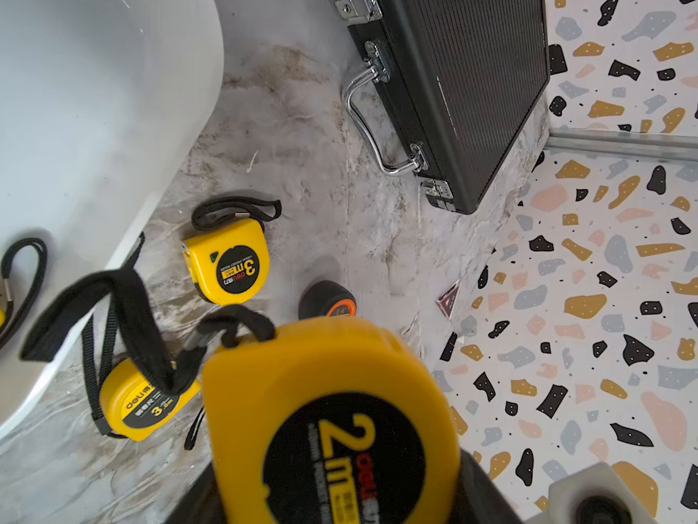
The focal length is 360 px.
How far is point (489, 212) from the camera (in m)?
0.589
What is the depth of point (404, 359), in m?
0.072
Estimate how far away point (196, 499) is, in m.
0.066
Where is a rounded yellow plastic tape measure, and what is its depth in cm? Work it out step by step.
Position in the image: (332, 433)
Opposite edges: (214, 467), (453, 430)
Span in the image = √((453 − 214)² + (467 − 430)²) = 242 px
Real span ≈ 4.8 cm
Distance = focal length × real span ÷ span in the image = 360 × 4.8 ÷ 242 = 7.1 cm
